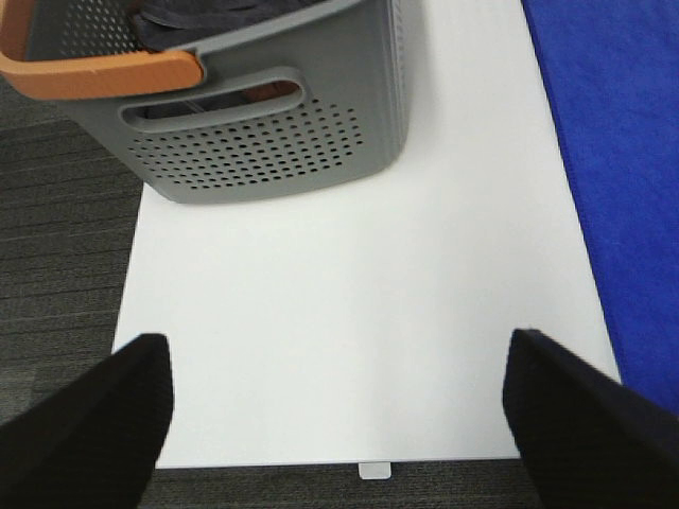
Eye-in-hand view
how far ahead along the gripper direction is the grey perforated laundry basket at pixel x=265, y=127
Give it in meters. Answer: 0.260 metres
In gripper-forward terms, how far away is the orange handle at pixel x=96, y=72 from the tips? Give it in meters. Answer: 0.206 metres
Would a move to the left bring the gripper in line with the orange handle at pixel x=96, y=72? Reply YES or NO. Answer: YES
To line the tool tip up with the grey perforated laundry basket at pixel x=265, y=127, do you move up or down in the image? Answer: up
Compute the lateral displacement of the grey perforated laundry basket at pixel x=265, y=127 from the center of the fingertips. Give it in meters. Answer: 0.045 metres left
